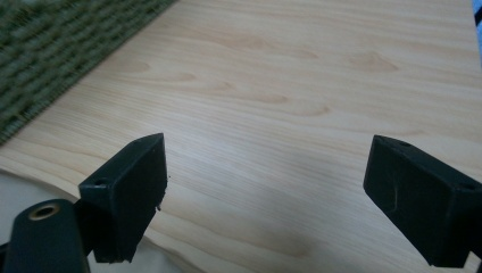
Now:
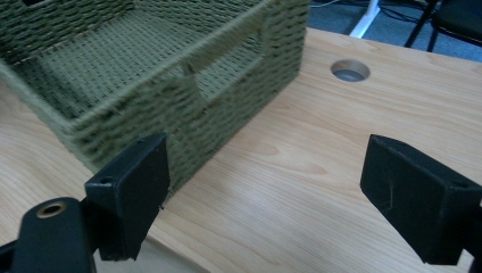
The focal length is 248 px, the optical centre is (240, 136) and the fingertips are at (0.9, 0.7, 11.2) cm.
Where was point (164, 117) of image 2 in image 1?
out of view
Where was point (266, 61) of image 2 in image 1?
out of view
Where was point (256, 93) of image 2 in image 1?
[118, 8]
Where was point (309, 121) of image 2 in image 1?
[187, 35]
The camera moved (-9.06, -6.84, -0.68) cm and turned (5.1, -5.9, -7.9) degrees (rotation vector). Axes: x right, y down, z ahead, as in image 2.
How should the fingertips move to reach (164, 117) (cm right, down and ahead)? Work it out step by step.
Match in image 1: out of view, so can't triangulate
Estimated depth ~ 17.7 cm
Right of the camera = (x - centre x) * depth / focal length = (164 - 240) * 17.7 / 248 = -5.4 cm
Down from the camera = (y - centre y) * depth / focal length = (117 - 136) * 17.7 / 248 = -1.4 cm
From the fingertips = (right, down, depth) - fingertips = (-5.4, -1.4, 17.7) - (0.9, 0.7, 11.2) = (-6.3, -2.1, 6.5) cm
Between the fingers? no
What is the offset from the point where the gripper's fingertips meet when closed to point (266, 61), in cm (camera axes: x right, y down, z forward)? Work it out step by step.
Match in image 1: out of view, so can't triangulate
Estimated depth ~ 24.7 cm
Right of the camera = (x - centre x) * depth / focal length = (266 - 240) * 24.7 / 248 = 2.6 cm
Down from the camera = (y - centre y) * depth / focal length = (61 - 136) * 24.7 / 248 = -7.5 cm
From the fingertips = (right, down, depth) - fingertips = (2.6, -7.5, 24.7) - (0.9, 0.7, 11.2) = (1.7, -8.2, 13.5) cm
Between the fingers? no
